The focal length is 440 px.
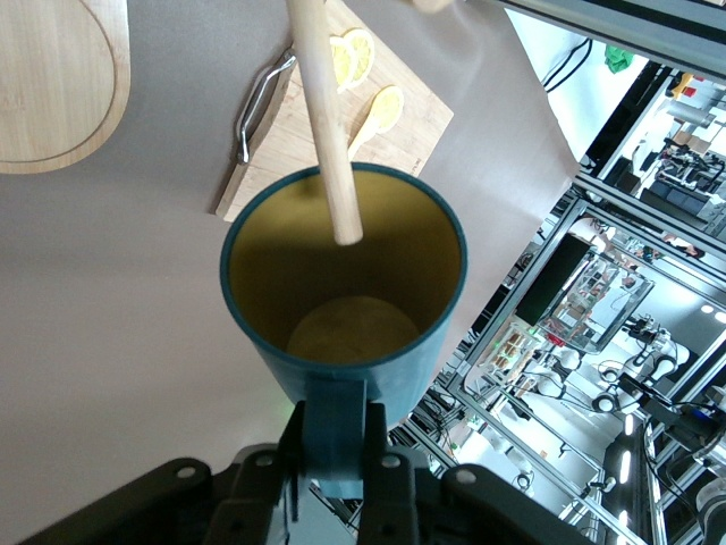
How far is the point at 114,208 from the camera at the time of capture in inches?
14.87

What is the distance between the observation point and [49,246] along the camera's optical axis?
356mm

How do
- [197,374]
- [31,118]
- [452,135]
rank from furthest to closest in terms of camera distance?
[452,135], [197,374], [31,118]

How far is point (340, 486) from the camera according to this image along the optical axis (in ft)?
0.459

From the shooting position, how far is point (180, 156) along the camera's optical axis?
1.296 ft

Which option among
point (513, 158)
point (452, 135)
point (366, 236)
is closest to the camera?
point (366, 236)

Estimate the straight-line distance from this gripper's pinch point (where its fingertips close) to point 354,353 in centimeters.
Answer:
4.2

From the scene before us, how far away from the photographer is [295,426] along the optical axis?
141 millimetres

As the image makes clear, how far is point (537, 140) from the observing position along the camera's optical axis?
106.2cm

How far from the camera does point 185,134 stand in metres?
0.387

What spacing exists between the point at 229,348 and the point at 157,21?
0.419 meters

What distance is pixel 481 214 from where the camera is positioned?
42.34 inches

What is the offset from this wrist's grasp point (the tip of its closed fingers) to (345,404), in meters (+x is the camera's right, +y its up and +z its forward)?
(0.004, 0.025, -0.037)

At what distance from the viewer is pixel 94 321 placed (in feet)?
1.412

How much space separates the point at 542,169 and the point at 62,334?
3.925 feet

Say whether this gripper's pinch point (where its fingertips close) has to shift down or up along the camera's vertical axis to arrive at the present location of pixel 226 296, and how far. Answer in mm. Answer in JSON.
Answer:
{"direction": "up", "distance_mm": 56}

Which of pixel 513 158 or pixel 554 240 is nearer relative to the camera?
pixel 513 158

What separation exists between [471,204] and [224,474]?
93.5cm

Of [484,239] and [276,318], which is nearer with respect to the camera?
[276,318]

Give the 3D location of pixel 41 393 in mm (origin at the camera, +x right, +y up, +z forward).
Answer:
(-322, -115, 432)

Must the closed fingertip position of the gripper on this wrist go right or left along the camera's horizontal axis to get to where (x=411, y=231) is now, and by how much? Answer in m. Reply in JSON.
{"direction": "right", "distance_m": 0.027}

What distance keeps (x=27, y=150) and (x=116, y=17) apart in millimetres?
108

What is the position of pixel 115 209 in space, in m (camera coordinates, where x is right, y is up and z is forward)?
(-0.218, 0.059, 0.379)

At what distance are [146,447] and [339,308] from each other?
0.547 metres

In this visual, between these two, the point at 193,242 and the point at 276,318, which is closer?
the point at 276,318

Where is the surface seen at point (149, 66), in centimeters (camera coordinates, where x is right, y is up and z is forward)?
(-16.6, 16.1, 33.3)

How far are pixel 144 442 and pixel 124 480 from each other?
7.4cm
